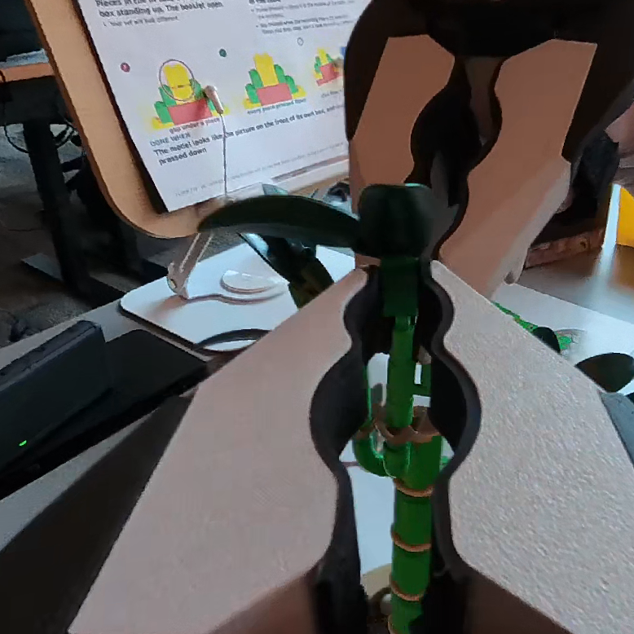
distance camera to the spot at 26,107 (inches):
66
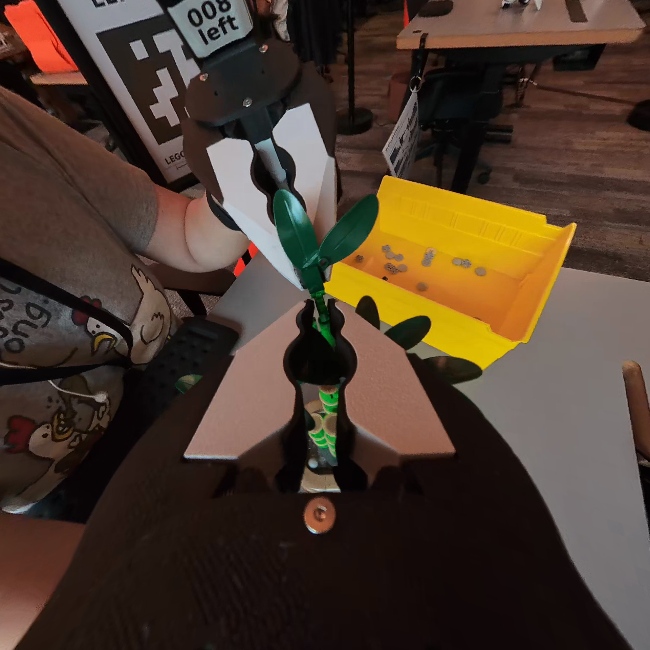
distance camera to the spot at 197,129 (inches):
6
